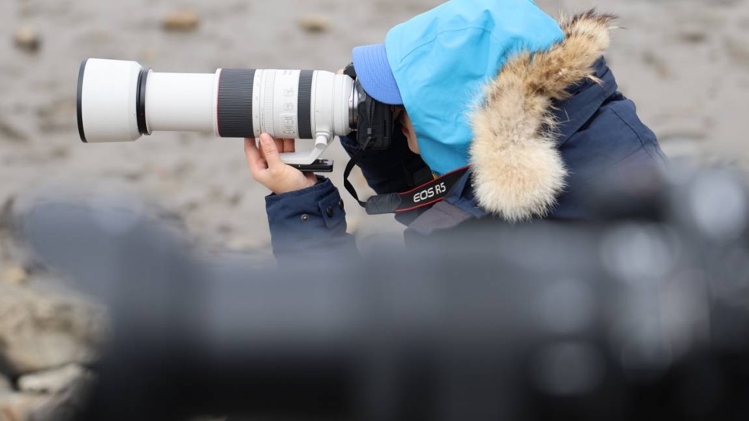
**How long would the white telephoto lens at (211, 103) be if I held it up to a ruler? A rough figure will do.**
37 centimeters

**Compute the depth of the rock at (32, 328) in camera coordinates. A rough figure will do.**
215 centimeters

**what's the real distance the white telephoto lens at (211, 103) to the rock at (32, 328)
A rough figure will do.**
60 centimeters

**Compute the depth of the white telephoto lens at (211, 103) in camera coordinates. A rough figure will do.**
179 centimeters

